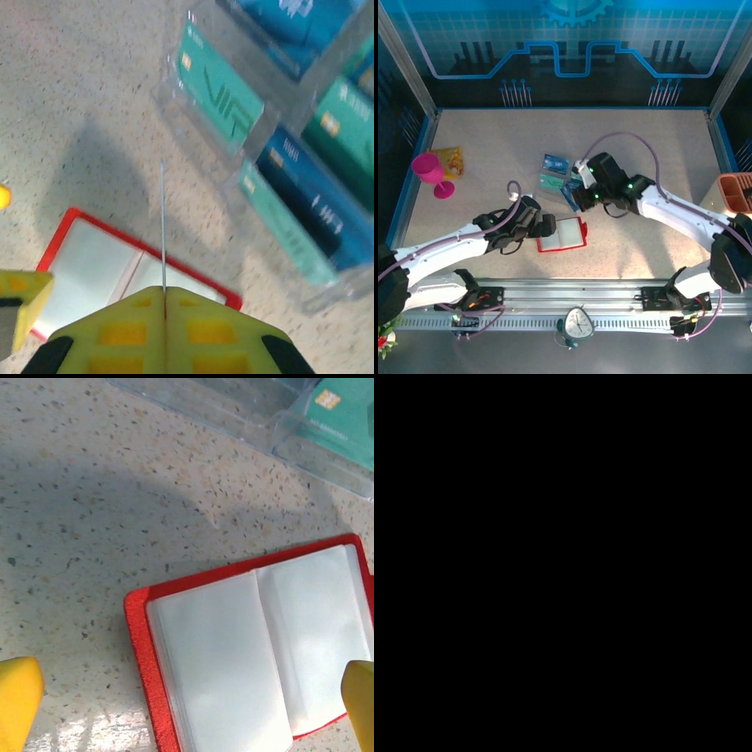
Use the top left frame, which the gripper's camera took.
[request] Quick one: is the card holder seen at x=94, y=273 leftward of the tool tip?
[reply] Yes
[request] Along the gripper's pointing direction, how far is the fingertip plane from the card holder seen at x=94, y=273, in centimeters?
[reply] 12.1 centimeters
